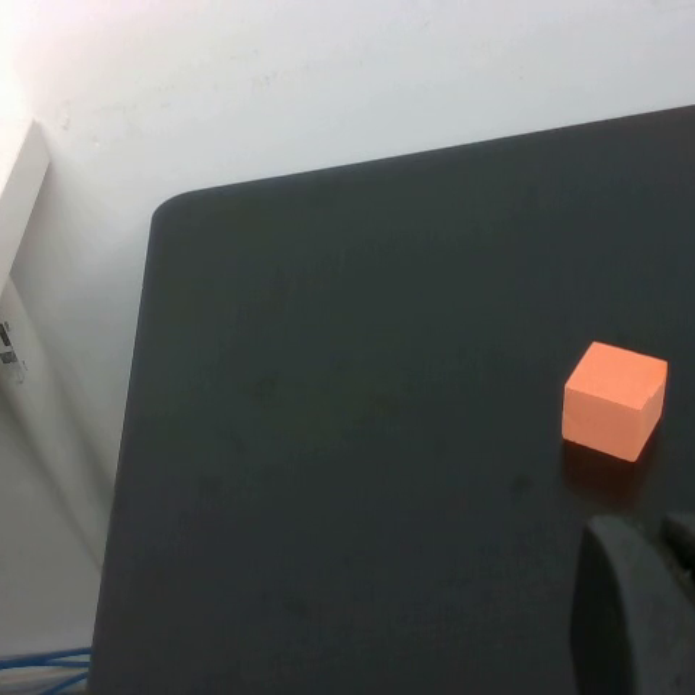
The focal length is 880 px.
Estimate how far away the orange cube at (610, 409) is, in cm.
45.7
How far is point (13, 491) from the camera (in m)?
1.011
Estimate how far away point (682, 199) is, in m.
0.622
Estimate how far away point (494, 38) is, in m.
0.684
